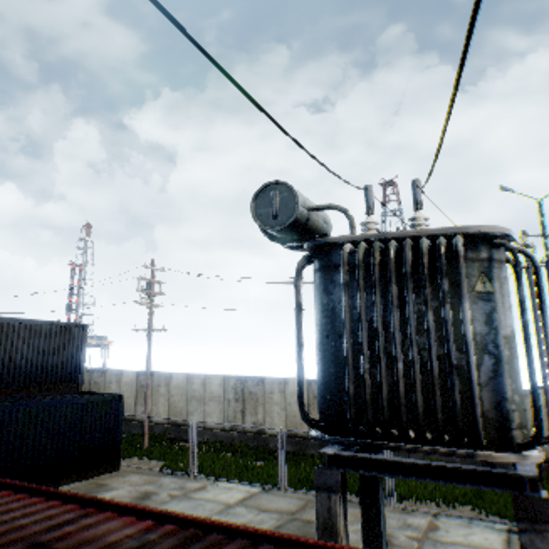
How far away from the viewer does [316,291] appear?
28.1 ft

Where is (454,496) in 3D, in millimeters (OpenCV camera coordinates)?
(6289, 7865, 22086)

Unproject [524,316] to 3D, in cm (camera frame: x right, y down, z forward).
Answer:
(297, 44, 719)

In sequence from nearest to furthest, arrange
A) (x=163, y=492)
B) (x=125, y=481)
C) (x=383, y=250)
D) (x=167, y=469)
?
(x=383, y=250) < (x=163, y=492) < (x=125, y=481) < (x=167, y=469)

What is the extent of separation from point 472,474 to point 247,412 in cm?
2501

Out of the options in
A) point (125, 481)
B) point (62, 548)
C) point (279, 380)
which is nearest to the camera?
point (62, 548)

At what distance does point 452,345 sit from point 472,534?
1274 centimetres

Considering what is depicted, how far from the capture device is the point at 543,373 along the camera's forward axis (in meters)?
22.1

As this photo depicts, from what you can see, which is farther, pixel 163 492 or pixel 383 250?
pixel 163 492

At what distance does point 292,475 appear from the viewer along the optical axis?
2316 cm

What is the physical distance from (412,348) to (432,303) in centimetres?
84

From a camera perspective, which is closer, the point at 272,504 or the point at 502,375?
the point at 502,375

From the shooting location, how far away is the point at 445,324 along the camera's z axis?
7.04 metres

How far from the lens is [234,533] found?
247 inches

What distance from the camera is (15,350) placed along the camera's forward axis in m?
21.0

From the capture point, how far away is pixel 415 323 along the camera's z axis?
7.20 meters

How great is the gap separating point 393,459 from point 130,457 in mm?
22289

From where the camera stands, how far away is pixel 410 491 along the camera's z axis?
72.3 feet

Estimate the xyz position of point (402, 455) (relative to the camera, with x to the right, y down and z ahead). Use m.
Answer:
(5.68, 8.25, 27.76)

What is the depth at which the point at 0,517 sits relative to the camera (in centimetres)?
632

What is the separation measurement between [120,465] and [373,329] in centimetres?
1856

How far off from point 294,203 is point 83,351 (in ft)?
63.6

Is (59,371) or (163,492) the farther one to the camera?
(59,371)
